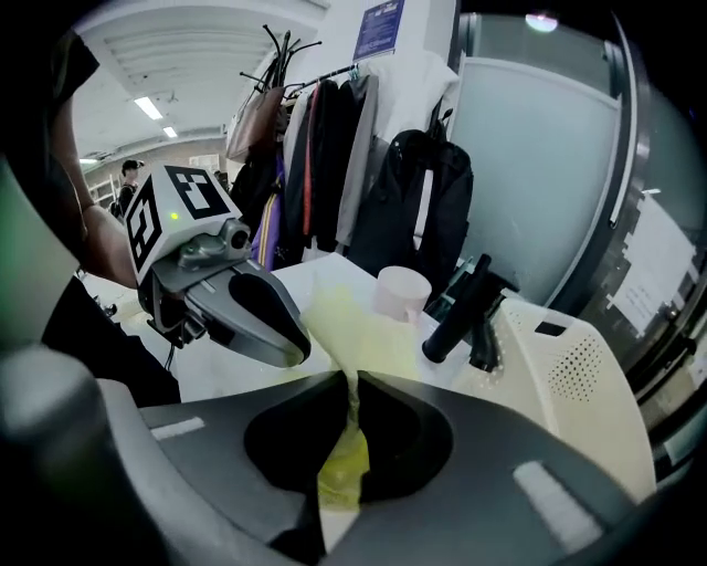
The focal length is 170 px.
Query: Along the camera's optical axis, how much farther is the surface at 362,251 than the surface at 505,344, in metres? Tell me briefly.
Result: About 0.354 meters further away.
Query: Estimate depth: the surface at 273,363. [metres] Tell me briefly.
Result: Looks like 0.120 meters.
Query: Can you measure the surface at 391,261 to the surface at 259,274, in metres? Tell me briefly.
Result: Estimated: 0.356 meters.
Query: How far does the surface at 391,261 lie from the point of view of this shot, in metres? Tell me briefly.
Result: Close to 0.443 meters.
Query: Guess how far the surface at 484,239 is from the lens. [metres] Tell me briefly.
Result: Maybe 0.749 meters.
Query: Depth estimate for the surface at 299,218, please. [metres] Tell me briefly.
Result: 0.641 meters, roughly.
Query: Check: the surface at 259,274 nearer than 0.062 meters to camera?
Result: no
